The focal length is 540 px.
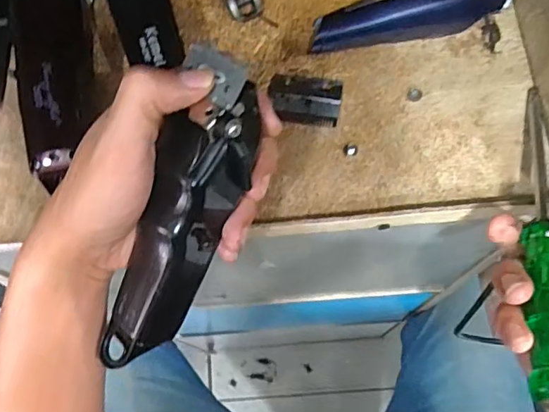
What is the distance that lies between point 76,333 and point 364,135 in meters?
0.206

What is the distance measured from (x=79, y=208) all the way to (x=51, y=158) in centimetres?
6.9

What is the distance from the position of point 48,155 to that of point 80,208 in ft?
0.233

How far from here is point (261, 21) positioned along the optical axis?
0.374 meters

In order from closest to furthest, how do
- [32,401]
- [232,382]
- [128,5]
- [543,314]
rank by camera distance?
[543,314] < [32,401] < [128,5] < [232,382]

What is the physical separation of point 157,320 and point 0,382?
91 mm

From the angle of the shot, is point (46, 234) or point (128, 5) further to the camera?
point (128, 5)

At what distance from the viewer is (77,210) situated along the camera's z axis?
0.851 feet

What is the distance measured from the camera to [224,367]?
3.753 feet

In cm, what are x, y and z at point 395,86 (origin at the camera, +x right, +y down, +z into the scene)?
(7.8, -7.8, 35.1)

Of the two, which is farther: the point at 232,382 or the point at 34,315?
the point at 232,382

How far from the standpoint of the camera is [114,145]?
24.6cm

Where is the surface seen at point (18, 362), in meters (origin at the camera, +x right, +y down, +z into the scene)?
(-0.138, 0.084, 0.297)

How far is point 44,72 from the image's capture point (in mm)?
320

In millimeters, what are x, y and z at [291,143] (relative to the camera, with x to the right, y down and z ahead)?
(11, -40, 344)

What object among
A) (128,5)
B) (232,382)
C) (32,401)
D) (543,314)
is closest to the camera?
(543,314)

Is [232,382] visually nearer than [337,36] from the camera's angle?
No

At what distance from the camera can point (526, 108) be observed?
1.104ft

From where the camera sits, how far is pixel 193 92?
25.0 cm

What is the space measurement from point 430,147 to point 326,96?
0.074 m

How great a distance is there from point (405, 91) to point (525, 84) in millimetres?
76

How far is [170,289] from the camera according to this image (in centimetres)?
29.3

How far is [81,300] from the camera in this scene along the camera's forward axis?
11.79 inches
